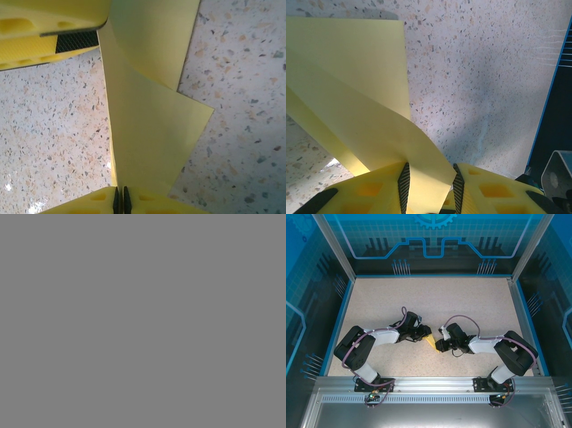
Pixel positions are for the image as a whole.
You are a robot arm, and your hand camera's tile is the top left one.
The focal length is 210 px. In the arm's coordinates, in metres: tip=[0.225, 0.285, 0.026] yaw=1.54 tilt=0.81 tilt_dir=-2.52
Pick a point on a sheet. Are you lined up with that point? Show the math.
Sheet: at (155, 128)
Spot straight below the gripper: (142, 190)
Error right in the picture ~ 0.012 m
Error up in the picture ~ 0.031 m
Picture right, in the arm's axes = (cos(yaw), sin(yaw)) = (cos(1.54), sin(1.54)) = (0.031, 1.000)
Picture up, in the arm's axes = (-sin(yaw), cos(yaw)) = (-1.000, 0.031)
Move = error right * picture right + error up * picture up = 0.012 * (0.031, 1.000) + 0.031 * (-1.000, 0.031) = (-0.031, 0.013) m
New position = tip + move = (0.225, 0.285) + (-0.031, 0.013) = (0.194, 0.298) m
Distance to move = sqrt((-0.031)**2 + 0.013**2) = 0.034 m
Lined up (within 0.02 m)? 0.034 >= 0.02, so no
